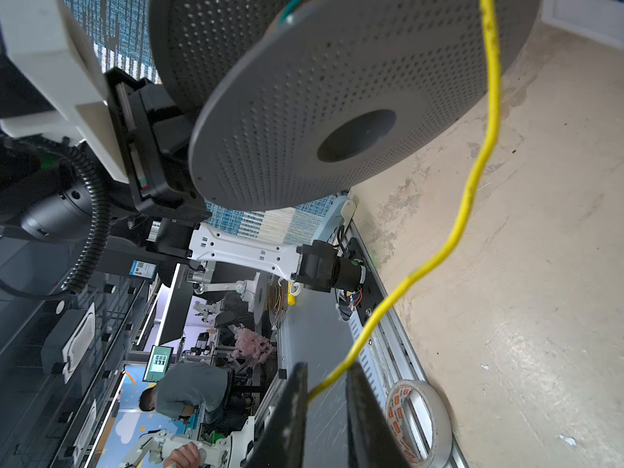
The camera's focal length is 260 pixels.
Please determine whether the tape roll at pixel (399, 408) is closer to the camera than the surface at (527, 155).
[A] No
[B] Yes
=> [A] No
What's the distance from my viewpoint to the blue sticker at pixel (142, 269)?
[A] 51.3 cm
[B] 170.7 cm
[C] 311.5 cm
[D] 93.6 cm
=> [D] 93.6 cm
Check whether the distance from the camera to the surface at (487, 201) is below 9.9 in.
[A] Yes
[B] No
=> [B] No
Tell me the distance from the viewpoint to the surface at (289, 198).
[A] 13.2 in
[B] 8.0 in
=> [B] 8.0 in
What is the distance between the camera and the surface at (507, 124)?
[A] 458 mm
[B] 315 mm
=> [B] 315 mm
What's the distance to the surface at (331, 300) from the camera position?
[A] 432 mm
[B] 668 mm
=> [B] 668 mm
